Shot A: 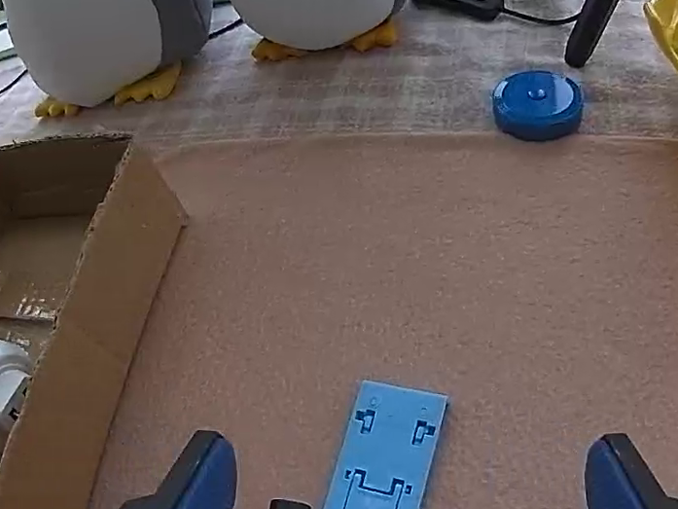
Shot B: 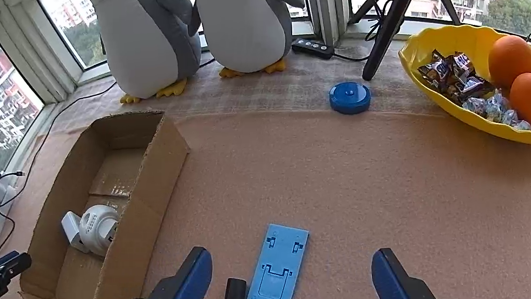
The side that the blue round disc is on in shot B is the right.
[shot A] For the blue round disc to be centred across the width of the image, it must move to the left.
